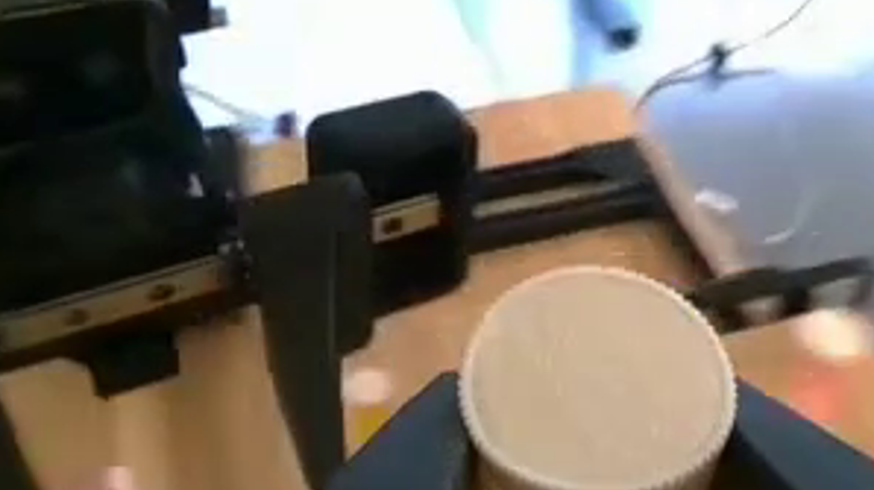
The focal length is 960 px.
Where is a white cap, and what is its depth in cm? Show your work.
Pixel: (596, 391)
Endpoints: (461, 404), (734, 404)
Size in the image = 734 - 461 = 273 px
Real size ≈ 2.5 cm
Distance from the camera = focal length × real size / size in the image = 960 × 2.5 / 273 = 8.8 cm
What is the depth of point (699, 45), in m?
2.54
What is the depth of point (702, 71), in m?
2.44
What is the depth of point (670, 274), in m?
0.71
